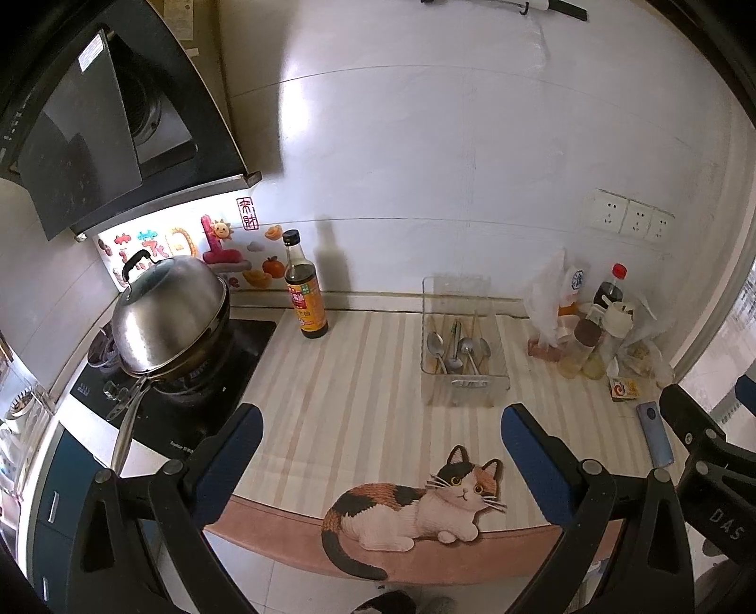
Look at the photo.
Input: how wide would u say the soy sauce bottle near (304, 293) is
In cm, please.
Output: 6.3
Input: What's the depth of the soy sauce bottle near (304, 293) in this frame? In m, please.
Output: 0.563
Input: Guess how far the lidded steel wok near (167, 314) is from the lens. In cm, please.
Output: 42.0
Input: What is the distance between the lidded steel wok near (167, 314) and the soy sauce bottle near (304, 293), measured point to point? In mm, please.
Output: 277
